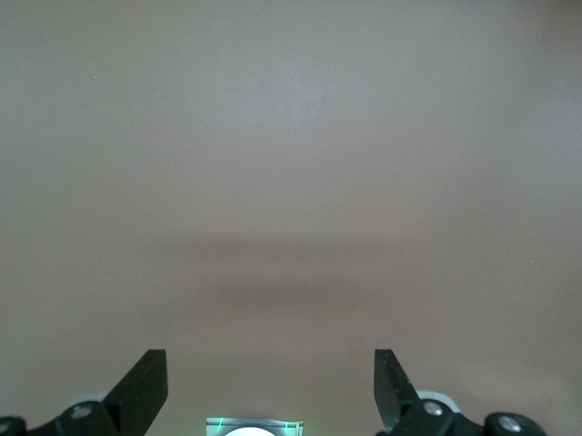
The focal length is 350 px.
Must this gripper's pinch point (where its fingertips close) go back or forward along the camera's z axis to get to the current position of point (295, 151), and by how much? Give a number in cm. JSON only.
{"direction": "forward", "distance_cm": 44.7}

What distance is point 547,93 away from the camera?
1.985 feet

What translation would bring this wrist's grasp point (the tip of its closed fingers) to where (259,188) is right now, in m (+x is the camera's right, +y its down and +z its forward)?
(-0.050, -0.121, 0.457)

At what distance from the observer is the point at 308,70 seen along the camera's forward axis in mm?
587

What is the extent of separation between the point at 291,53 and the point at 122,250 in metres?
0.46

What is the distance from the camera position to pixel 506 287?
0.67 m

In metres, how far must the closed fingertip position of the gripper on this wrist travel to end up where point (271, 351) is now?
0.55

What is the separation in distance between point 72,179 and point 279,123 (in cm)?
37.4

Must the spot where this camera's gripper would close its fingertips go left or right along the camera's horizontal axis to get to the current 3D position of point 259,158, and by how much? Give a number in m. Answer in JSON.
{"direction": "left", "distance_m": 0.049}

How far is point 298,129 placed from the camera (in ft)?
1.98

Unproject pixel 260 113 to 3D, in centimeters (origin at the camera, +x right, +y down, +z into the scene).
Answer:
(-5.6, -18.5, 59.8)

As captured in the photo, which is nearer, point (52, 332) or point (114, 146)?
point (114, 146)

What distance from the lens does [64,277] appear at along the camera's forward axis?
641mm

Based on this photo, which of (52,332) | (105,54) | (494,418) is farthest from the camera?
(52,332)

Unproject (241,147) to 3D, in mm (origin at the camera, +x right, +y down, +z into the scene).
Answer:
(-90, -128, 608)

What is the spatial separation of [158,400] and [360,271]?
54.4 cm

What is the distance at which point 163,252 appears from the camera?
0.64m

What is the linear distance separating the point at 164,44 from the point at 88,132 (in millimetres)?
196

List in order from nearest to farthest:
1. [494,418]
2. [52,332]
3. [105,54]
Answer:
[494,418]
[105,54]
[52,332]

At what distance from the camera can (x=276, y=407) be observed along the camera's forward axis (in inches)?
27.64

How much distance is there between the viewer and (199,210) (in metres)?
0.62

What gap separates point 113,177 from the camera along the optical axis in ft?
2.00

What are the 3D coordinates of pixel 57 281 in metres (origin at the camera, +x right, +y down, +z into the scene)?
(-0.434, 0.109, 0.642)

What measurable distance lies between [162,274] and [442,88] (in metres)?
0.59

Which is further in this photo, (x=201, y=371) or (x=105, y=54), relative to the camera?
(x=201, y=371)

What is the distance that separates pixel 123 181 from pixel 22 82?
8.76 inches
